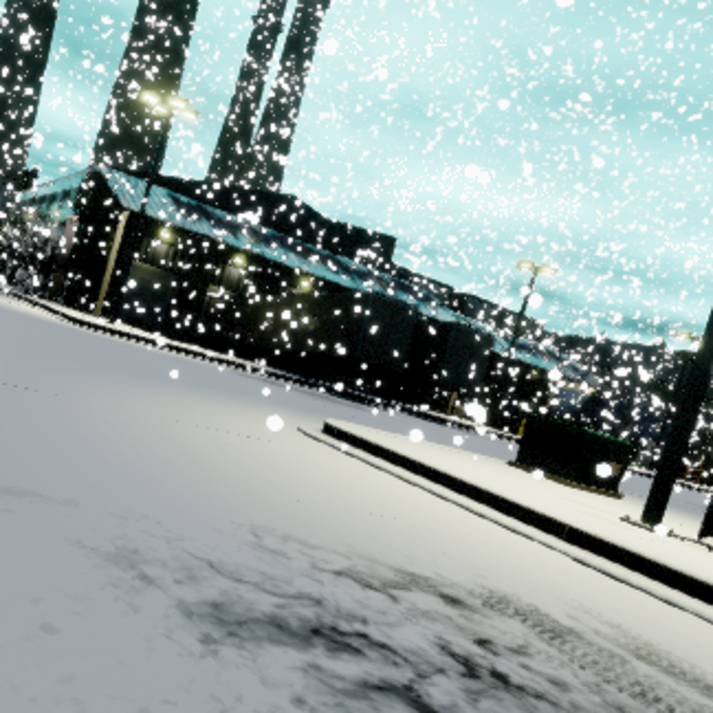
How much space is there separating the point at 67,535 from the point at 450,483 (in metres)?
6.61

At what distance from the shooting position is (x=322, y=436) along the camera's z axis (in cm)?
1102

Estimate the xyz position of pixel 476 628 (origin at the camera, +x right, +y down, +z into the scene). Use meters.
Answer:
(0.62, 1.49, 3.96)

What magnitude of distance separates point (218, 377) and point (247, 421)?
9076mm

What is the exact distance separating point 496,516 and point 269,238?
1379 inches

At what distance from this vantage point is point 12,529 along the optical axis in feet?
9.77

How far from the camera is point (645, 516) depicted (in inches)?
395

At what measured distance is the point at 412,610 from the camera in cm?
387

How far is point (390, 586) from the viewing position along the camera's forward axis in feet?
13.9

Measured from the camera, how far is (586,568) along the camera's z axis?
7052mm

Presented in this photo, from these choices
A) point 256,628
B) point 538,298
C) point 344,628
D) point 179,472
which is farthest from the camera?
point 538,298

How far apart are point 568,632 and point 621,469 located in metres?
10.5

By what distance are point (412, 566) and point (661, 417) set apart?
68.4m

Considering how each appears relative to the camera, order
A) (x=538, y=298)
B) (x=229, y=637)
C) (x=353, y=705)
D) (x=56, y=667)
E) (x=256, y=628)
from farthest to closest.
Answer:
(x=538, y=298) → (x=256, y=628) → (x=229, y=637) → (x=353, y=705) → (x=56, y=667)

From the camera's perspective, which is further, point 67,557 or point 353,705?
point 67,557

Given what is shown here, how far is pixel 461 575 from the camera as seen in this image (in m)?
5.08

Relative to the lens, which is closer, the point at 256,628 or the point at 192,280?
the point at 256,628

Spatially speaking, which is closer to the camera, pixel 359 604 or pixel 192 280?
pixel 359 604

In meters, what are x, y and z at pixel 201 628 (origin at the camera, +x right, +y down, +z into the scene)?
(-0.62, 1.08, 2.68)

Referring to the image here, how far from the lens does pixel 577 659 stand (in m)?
4.02

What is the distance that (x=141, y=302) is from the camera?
130 feet

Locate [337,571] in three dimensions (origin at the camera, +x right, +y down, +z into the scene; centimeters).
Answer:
(-13, 126, 411)

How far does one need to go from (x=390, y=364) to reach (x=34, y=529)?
90.3 ft
